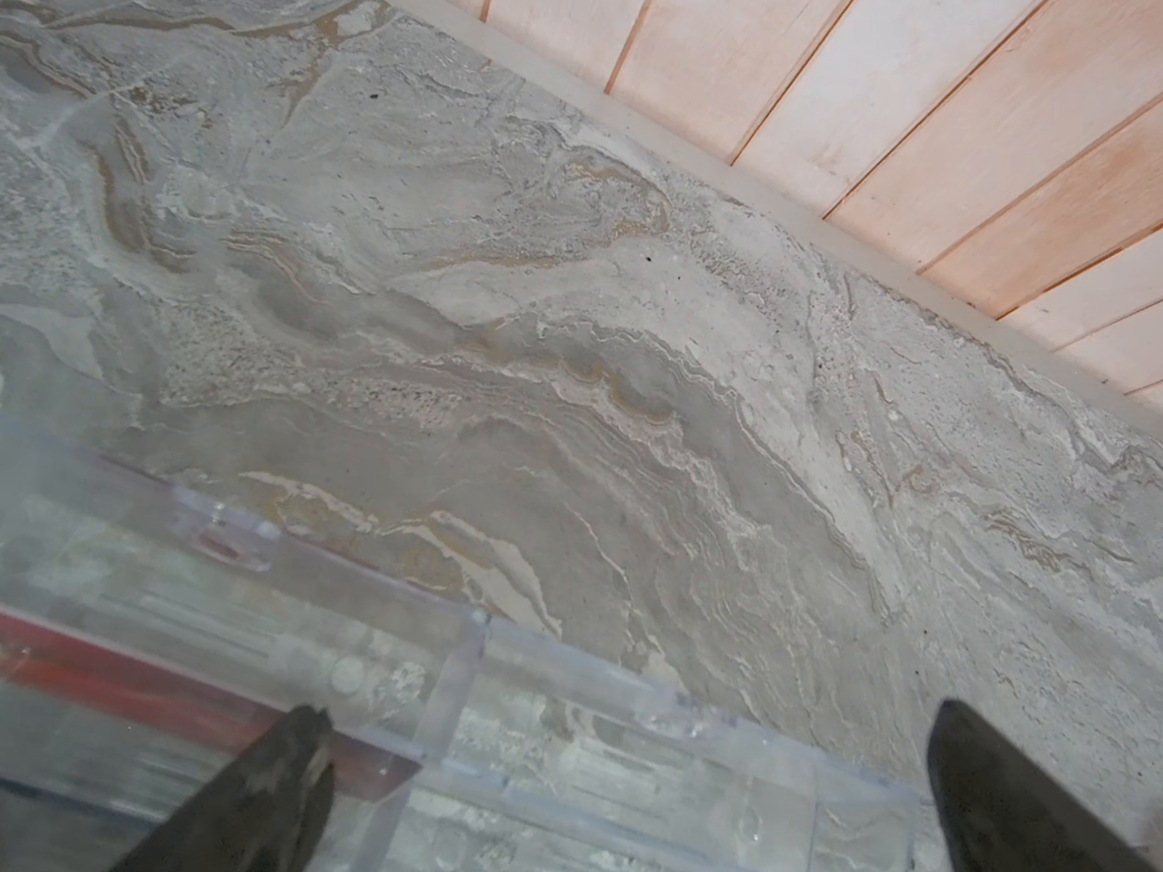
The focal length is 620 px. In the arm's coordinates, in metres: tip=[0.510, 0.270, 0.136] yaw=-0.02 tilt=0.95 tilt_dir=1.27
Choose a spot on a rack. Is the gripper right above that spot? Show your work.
Rack: pixel (647, 762)
Going straight down, the gripper lands at: (499, 715)
Error right in the picture ≈ 0.051 m
Error up in the picture ≈ -0.014 m
Picture right, in the arm's axes = (cos(yaw), sin(yaw)) = (cos(-0.02), sin(-0.02)) = (1.000, -0.020)
Picture up, in the arm's axes = (-sin(yaw), cos(yaw)) = (0.020, 1.000)
Move = error right * picture right + error up * picture up = 0.051 * (1.000, -0.020) + (-0.014) * (0.020, 1.000) = (0.051, -0.015) m
Goal = tip + move = (0.510, 0.270) + (0.051, -0.015) = (0.561, 0.255) m
Distance to move = sqrt(0.051^2 + (-0.015)^2) = 0.053 m
Lined up (within 0.02 m)? 0.053 >= 0.02, so no
